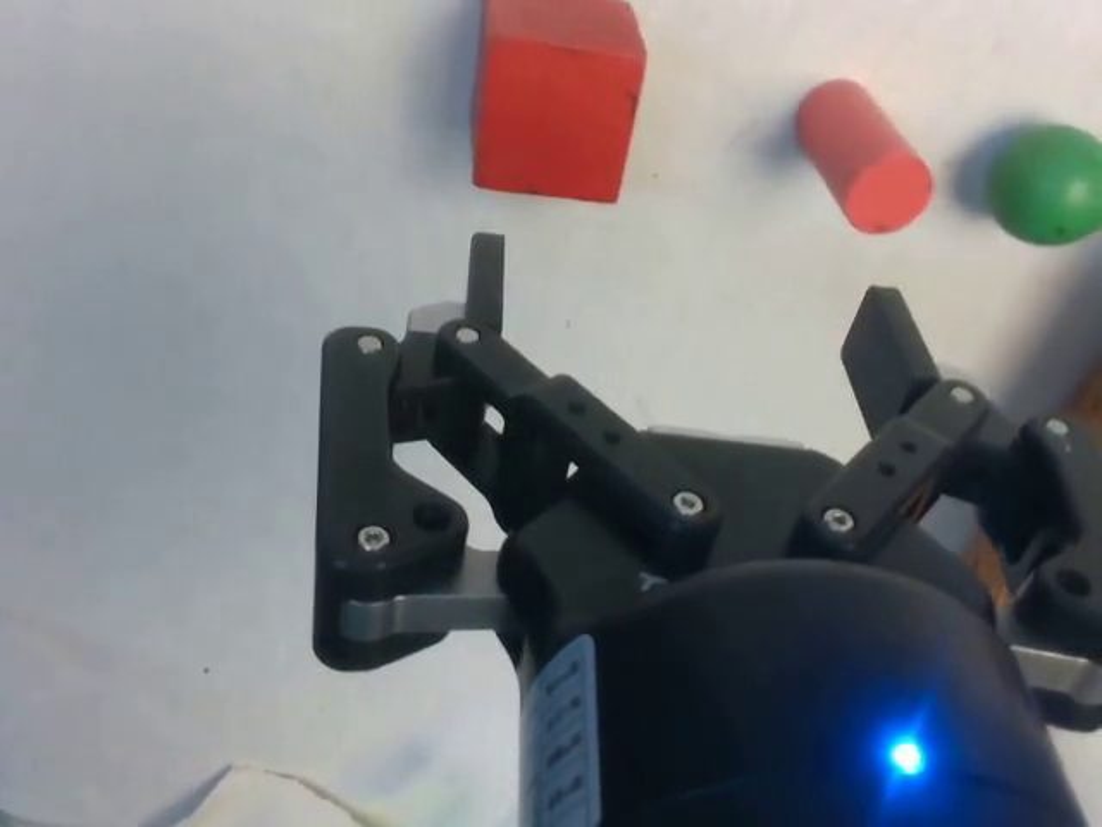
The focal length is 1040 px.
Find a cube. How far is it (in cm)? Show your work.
Position in the image: (555, 95)
Edges: (473, 87), (638, 104)
Apparent size = sqrt((638 - 473)^2 + (104 - 87)^2) = 166 px
Physical size ≈ 5.1 cm
Distance from the camera = focal length * physical size / apparent size = 1040 * 5.1 / 166 = 32.0 cm
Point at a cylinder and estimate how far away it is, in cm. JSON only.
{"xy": [861, 154], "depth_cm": 34.2}
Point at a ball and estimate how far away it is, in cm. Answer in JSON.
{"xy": [1049, 183], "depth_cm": 37.0}
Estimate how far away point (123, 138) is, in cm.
37.5
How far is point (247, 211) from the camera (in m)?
0.395
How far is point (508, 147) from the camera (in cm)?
33.3
